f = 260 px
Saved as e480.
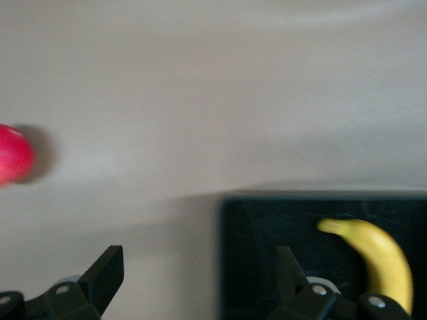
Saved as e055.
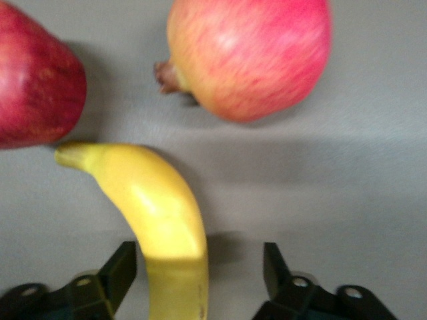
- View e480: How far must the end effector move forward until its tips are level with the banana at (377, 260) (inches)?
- Around 5.4 inches forward.
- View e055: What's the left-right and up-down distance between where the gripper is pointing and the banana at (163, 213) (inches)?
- About 0.6 inches to the left and 1.5 inches up.
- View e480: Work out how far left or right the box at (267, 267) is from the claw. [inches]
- Roughly 3.1 inches to the right.
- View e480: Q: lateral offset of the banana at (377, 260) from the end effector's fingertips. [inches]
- Approximately 8.0 inches to the right.
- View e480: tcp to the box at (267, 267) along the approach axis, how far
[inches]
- I'd say 6.6 inches.
